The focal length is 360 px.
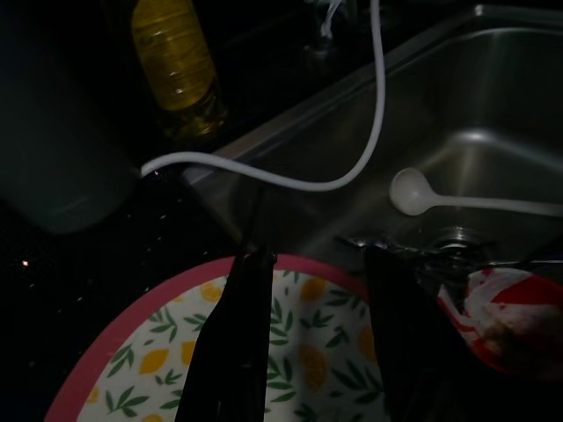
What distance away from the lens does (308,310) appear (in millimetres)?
215

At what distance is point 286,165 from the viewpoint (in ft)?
1.448

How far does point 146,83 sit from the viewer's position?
0.363 meters

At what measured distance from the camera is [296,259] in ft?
0.769

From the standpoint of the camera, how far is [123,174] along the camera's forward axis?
1.083ft

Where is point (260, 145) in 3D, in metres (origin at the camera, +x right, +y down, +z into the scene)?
(-0.030, -0.075, 0.412)

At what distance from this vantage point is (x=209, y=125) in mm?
404

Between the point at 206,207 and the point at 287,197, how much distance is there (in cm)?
15.3

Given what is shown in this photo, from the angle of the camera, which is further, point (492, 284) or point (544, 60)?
point (544, 60)

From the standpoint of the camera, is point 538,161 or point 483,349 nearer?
point 483,349

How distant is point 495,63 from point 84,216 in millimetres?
582

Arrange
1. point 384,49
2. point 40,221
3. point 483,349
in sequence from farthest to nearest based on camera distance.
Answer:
point 384,49, point 483,349, point 40,221

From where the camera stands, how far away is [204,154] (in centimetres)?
37.3

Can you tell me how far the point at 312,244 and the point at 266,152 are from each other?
16.6cm

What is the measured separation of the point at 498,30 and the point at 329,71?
0.265 m

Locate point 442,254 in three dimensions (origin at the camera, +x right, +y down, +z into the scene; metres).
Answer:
(0.219, 0.062, 0.491)

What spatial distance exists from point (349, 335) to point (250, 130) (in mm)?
281

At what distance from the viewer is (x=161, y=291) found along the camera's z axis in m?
0.236

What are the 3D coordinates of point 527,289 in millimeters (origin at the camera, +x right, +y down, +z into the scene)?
(257, 85, 372)

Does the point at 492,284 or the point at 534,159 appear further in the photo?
the point at 534,159

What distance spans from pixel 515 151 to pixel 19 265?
67.5cm

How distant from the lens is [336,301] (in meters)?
0.212

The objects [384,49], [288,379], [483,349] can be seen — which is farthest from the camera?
[384,49]
